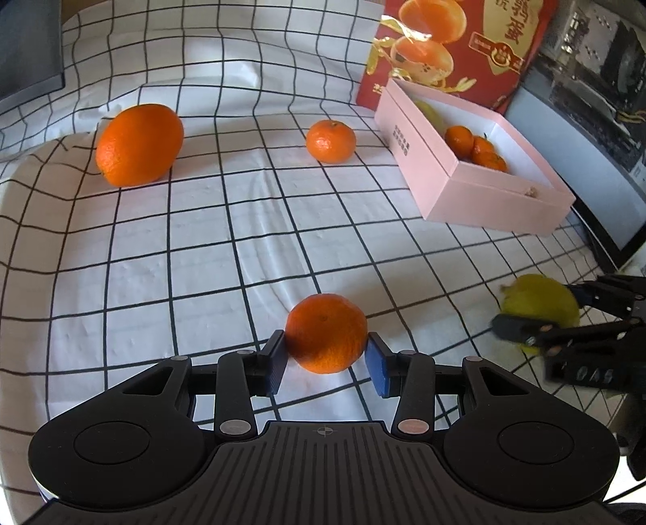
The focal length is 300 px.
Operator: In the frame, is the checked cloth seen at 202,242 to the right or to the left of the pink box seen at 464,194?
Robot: Left.
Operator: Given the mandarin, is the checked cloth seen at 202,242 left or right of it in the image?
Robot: Left.
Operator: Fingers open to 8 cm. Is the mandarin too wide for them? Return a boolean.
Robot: False
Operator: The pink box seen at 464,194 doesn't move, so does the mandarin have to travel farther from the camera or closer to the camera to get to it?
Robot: Farther.
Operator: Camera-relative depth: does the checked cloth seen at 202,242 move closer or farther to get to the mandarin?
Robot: Closer.
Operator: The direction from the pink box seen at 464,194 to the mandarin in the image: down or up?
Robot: Down.
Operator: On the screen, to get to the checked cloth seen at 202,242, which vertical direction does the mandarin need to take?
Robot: Up.
